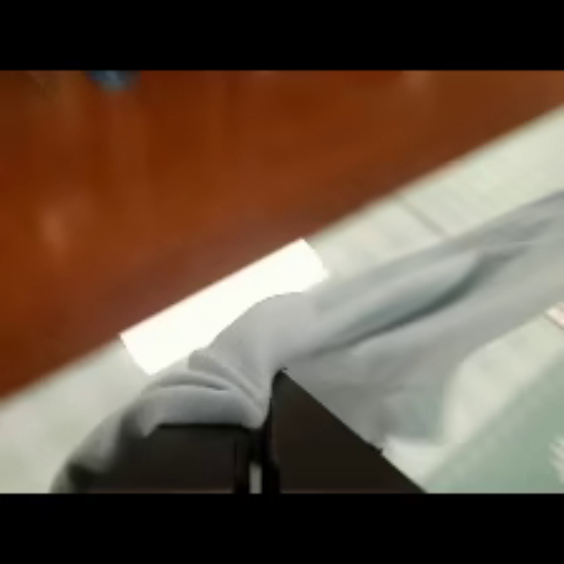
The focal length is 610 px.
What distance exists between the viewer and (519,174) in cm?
123.7

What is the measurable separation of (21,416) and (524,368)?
702 mm

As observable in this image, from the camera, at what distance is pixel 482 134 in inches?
54.19

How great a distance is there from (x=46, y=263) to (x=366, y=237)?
1.743ft

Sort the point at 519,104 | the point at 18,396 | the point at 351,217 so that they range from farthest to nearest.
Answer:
1. the point at 519,104
2. the point at 351,217
3. the point at 18,396

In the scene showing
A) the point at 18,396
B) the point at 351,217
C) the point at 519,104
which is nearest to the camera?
the point at 18,396

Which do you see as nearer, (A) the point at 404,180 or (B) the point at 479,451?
(B) the point at 479,451

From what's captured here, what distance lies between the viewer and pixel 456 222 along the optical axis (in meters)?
1.10

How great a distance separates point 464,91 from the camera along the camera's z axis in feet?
4.96

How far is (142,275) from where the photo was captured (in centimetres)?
96.4

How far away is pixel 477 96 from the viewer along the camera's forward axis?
1500 millimetres

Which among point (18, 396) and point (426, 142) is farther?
point (426, 142)

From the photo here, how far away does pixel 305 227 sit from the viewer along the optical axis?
1.09m

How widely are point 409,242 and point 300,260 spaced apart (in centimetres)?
20.2

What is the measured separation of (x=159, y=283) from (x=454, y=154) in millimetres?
731

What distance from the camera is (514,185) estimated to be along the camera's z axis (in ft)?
3.97

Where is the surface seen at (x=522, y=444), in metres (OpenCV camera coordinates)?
(0.346, 0.204, 0.806)

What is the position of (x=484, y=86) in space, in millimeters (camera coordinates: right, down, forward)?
(565, -523, 1541)

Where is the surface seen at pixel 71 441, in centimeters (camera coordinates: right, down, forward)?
(-23.5, 18.5, 74.4)

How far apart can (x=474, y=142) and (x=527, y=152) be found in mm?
113

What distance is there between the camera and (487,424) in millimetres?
817

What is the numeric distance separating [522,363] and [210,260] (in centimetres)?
51.0

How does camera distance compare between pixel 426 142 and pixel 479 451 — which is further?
pixel 426 142
